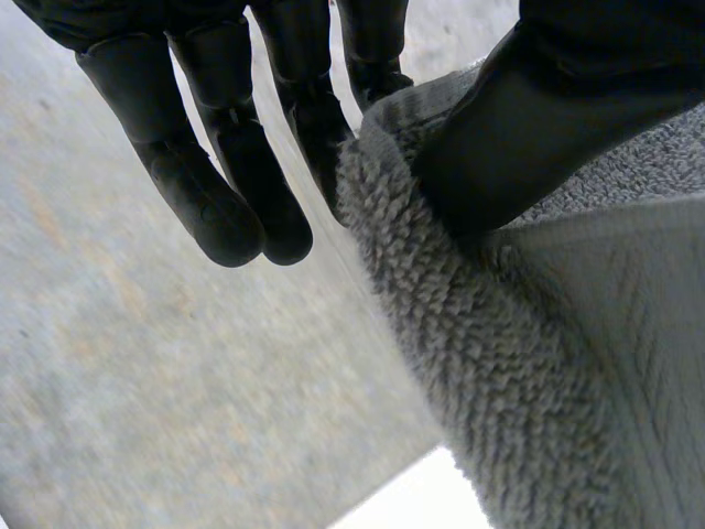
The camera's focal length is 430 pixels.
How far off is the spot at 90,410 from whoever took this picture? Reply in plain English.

The range from the camera to the spot at 90,410 is 591 mm.

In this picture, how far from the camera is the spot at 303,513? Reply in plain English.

The photo places the spot at 303,513 at a depth of 637 mm.

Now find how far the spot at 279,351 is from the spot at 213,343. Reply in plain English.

Taking depth into account, the spot at 213,343 and the spot at 279,351 are 97 mm apart.

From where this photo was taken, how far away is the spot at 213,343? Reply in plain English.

Looking through the camera, the spot at 213,343 is about 632 mm away.

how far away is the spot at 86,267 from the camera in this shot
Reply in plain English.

The spot at 86,267 appears at a camera distance of 605 mm.

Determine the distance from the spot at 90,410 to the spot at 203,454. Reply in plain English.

As the crow flies, the spot at 90,410 to the spot at 203,454 is 165 mm.

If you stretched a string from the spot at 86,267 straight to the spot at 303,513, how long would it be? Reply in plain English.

The 3D distance between the spot at 86,267 and the spot at 303,513 comes to 475 mm.

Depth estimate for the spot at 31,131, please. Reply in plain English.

The camera is separated from the spot at 31,131 by 604 mm.

